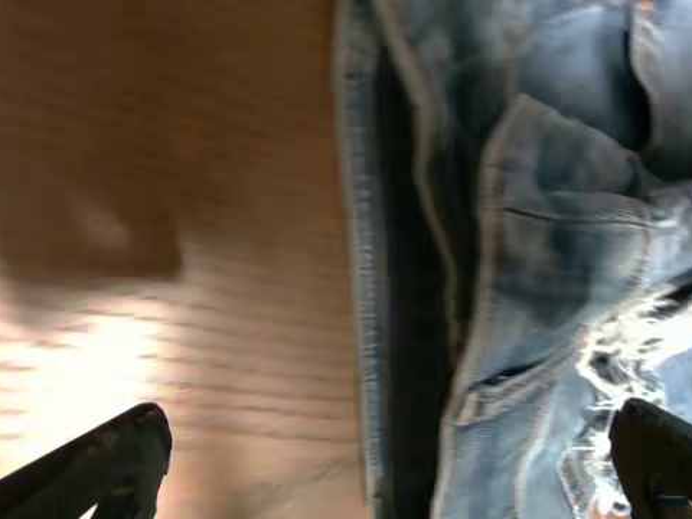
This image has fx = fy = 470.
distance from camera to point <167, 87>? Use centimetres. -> 12.1
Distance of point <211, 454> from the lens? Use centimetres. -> 15.9
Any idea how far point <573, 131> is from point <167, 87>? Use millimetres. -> 130
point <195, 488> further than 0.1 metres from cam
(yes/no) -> Yes.
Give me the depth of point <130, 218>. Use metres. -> 0.128
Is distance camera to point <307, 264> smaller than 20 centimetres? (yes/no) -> Yes.
